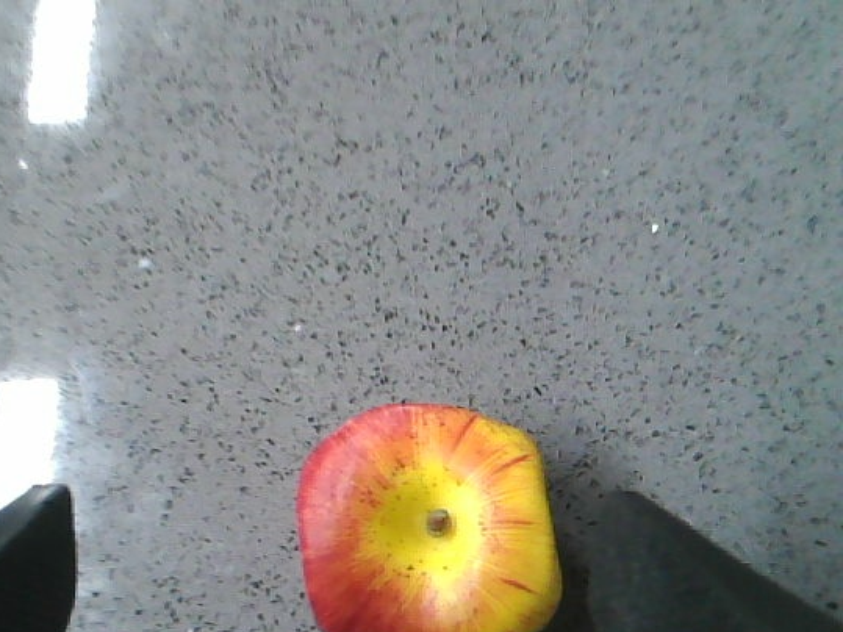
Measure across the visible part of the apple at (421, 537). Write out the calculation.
Real size ≈ 5.8 cm
Edge pixels: (301, 550), (551, 524)
Size in pixels = √((551 − 301)² + (550 − 524)²) = 251 px
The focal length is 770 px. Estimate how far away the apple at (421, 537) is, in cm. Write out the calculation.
Distance = focal length × real size ÷ size in pixels = 770 × 5.8 ÷ 251 = 17.8 cm
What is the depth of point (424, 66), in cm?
29.6
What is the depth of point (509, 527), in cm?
17.5
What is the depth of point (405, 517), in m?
0.185
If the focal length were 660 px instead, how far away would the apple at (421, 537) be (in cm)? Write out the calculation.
Distance = focal length × real size ÷ size in pixels = 660 × 5.8 ÷ 251 = 15.3 cm
